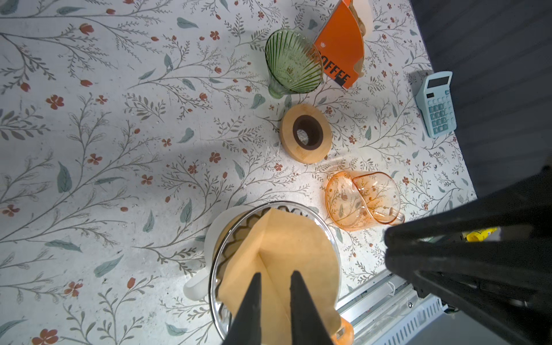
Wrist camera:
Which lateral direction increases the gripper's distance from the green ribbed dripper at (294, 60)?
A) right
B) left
B
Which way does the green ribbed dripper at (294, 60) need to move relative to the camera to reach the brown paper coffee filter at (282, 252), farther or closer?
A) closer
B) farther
A
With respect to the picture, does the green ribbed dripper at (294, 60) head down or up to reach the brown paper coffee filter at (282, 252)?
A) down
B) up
A
